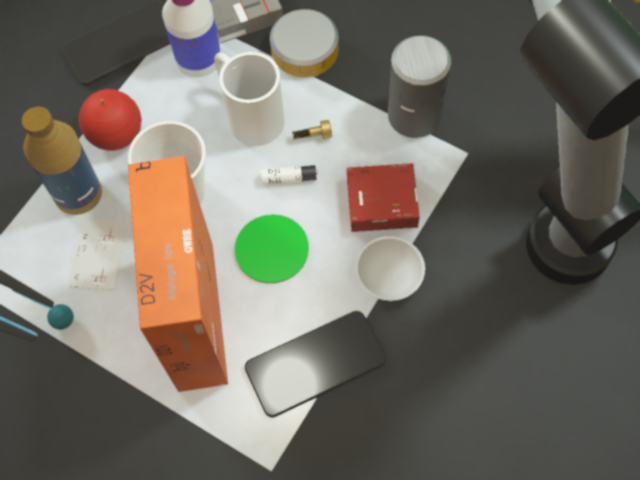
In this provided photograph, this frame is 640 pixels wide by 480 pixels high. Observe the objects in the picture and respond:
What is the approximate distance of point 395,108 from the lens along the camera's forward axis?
110.6 cm

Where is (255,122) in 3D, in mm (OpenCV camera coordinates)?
(-75, -137, 1099)

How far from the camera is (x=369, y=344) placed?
1.03 metres

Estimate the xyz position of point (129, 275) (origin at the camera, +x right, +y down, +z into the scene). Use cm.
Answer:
(-21.8, 4.1, 108.1)

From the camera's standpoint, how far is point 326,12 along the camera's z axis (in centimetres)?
123.0

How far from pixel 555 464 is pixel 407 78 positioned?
0.44 meters

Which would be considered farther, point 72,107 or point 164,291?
point 72,107

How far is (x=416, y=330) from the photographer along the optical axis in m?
1.04

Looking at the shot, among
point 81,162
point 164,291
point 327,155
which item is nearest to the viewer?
point 164,291

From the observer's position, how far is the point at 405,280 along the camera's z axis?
1.06 meters

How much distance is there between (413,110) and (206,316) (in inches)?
14.47

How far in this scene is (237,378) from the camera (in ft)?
3.37

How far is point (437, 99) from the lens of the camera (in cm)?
107.7

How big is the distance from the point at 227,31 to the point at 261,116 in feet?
0.55

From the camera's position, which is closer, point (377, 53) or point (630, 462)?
point (630, 462)

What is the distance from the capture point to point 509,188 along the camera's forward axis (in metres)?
1.11

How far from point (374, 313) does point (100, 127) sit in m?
0.38
